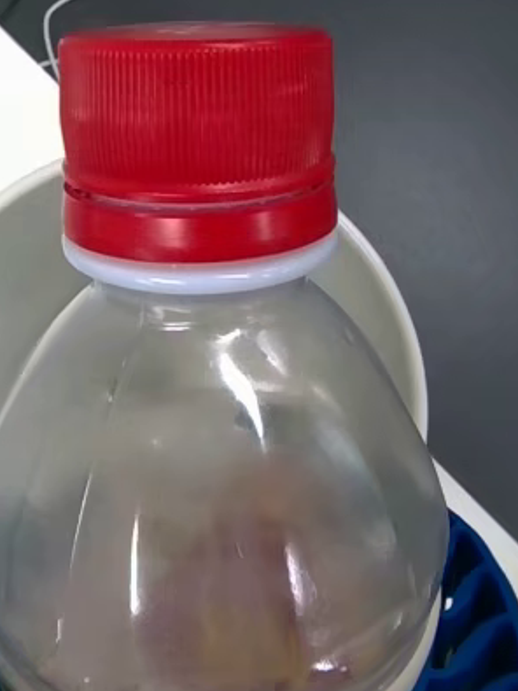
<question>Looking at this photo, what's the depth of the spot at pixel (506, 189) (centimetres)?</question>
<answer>127.1</answer>
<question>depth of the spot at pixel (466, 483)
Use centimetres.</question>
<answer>123.2</answer>
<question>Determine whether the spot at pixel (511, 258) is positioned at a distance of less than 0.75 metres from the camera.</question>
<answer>No</answer>
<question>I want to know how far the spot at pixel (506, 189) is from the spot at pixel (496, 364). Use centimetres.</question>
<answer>32.2</answer>
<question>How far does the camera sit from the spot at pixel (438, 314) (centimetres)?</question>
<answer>125.6</answer>
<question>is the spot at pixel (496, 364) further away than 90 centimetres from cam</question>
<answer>Yes</answer>
